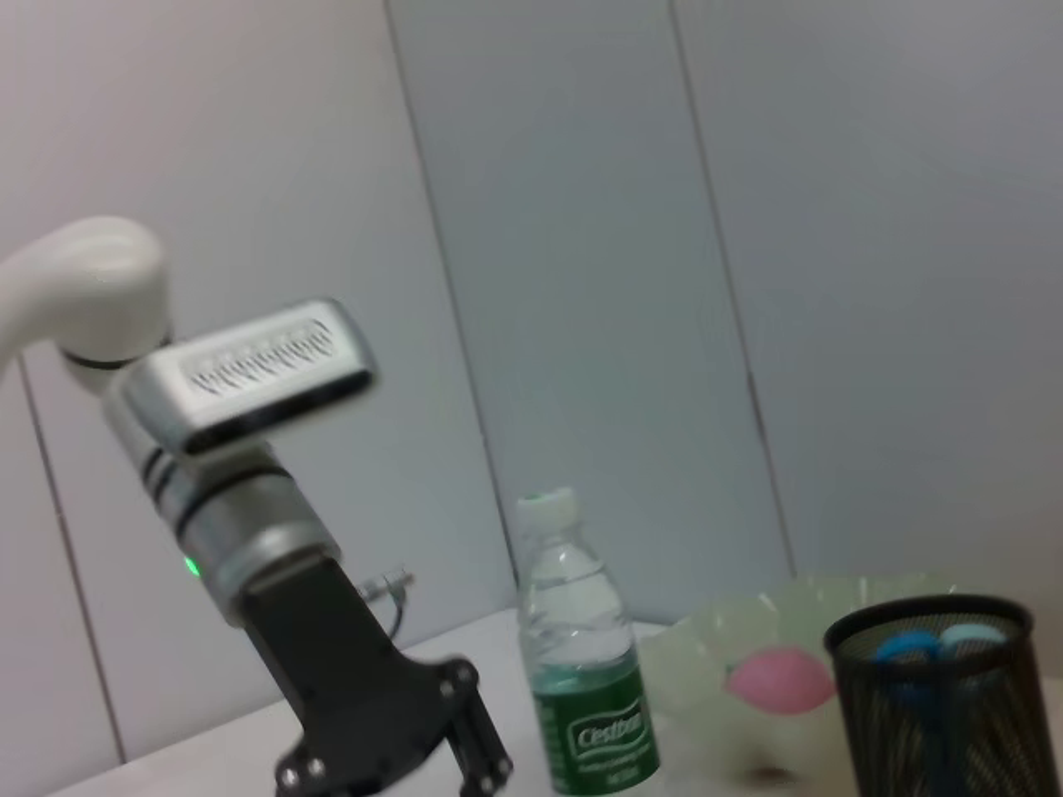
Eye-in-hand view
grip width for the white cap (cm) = 2.1
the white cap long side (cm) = 3.2
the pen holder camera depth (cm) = 38.3
